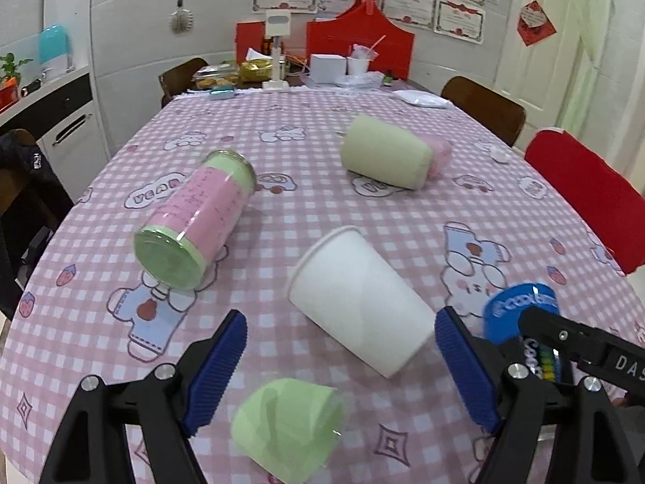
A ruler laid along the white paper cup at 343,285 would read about 8.7 centimeters.
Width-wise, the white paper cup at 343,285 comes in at 5.8 centimeters.
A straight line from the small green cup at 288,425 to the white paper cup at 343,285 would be 8.6 centimeters long.
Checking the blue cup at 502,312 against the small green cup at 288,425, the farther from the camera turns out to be the blue cup.
